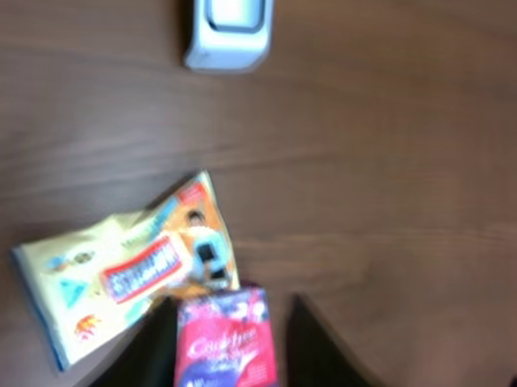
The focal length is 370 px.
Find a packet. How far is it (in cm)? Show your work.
Position in the image: (150, 254)
Edge pixels: (38, 309), (226, 231)
Apparent size = √((226 − 38)² + (309 − 231)²) = 204 px
Actual size ≈ 20.3 cm
Distance = focal length × actual size / apparent size = 370 × 20.3 / 204 = 36.8 cm
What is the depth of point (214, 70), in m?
0.467
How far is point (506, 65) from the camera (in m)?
0.718
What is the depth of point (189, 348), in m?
0.387
